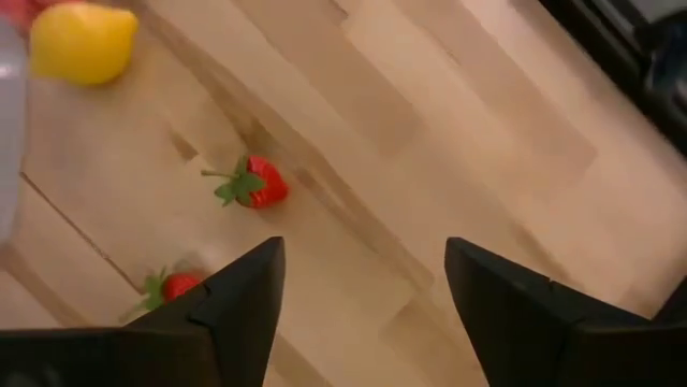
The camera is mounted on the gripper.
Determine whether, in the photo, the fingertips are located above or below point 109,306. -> Above
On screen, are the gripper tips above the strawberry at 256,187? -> Nope
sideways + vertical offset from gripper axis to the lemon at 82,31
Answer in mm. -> 157 millimetres to the left; 72 millimetres up
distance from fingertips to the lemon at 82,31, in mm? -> Around 210 millimetres
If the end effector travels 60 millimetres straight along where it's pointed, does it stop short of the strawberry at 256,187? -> Yep
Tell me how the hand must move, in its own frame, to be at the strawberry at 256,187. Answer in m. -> 0.068 metres to the left; 0.022 metres down; 0.122 metres forward
